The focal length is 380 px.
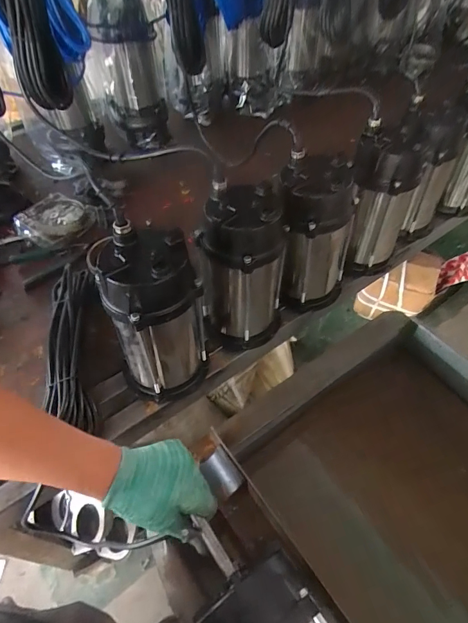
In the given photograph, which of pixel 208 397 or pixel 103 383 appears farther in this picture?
pixel 208 397

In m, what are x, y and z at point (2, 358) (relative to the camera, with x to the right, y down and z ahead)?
(-0.423, 0.085, 0.701)

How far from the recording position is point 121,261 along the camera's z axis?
1.515 ft

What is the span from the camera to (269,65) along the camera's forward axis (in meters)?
1.16

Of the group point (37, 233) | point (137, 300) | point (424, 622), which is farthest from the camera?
point (37, 233)

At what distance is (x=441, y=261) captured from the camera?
1653mm

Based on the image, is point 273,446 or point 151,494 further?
point 273,446

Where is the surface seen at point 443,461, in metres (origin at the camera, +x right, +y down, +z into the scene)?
(0.401, 0.287, 0.733)

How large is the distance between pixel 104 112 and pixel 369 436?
119.2 centimetres

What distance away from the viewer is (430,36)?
157.0 cm

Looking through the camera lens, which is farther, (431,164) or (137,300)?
(431,164)

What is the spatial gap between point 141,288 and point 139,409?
255mm

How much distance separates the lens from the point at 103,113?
3.980ft

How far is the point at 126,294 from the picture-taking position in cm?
45.4

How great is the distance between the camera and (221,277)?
66.3 centimetres

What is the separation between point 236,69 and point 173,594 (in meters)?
1.30

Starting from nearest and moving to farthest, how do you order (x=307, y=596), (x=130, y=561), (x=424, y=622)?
(x=307, y=596)
(x=424, y=622)
(x=130, y=561)

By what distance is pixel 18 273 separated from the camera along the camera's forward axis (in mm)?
809

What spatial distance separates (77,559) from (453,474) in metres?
0.90

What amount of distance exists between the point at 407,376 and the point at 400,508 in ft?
0.82

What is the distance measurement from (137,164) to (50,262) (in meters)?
0.42

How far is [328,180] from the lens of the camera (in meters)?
0.57

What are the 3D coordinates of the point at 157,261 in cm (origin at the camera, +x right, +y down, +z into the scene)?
(-9.3, -6.1, 46.6)
